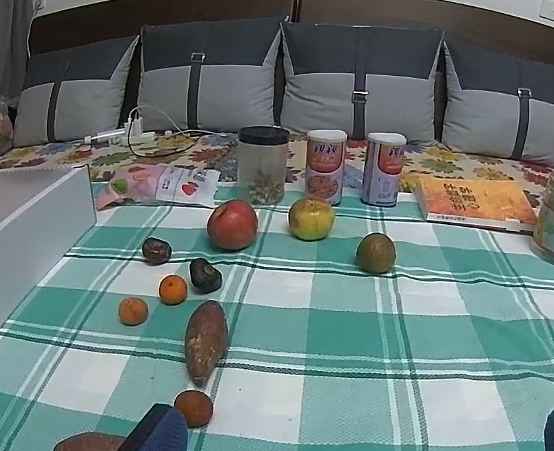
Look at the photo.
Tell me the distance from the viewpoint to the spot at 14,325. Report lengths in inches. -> 16.6 in
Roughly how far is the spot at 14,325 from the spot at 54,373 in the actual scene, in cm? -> 11.6 cm
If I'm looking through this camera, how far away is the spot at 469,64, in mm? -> 1383 mm
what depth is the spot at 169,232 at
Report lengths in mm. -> 624 mm
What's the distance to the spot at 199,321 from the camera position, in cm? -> 37.9 cm
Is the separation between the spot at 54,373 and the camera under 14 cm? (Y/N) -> N
